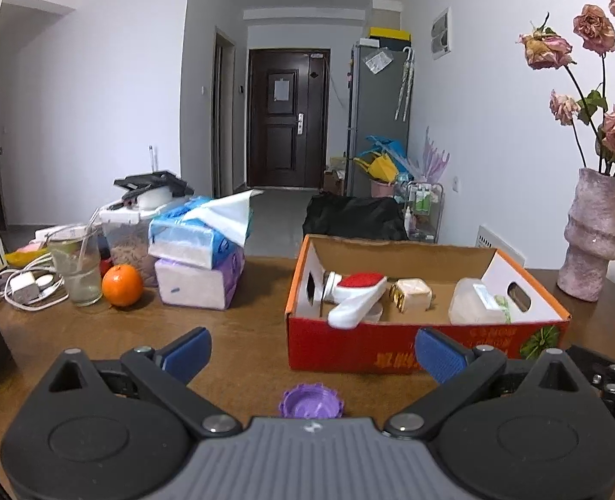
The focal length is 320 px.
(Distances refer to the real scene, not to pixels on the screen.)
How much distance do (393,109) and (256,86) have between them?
2.39 meters

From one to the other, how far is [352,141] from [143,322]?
2772 mm

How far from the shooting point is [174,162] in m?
2.48

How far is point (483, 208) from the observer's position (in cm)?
139.7

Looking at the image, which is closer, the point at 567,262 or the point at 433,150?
the point at 567,262

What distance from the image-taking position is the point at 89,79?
6.987 feet

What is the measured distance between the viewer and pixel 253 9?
3509 mm

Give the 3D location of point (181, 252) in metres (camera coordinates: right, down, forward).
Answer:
(-0.162, 0.003, 0.391)

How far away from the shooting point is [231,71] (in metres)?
3.52

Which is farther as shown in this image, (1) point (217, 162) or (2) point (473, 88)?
(1) point (217, 162)

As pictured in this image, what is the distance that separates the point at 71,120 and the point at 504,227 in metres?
3.47

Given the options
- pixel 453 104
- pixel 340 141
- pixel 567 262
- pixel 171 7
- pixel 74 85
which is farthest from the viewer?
pixel 340 141

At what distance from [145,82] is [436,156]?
239.9 centimetres

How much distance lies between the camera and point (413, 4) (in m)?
2.29

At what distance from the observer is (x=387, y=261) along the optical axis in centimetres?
50.1

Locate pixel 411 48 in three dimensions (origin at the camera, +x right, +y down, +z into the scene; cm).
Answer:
(95.8, -187.8, 245.5)

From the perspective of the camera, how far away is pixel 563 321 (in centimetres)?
27.0
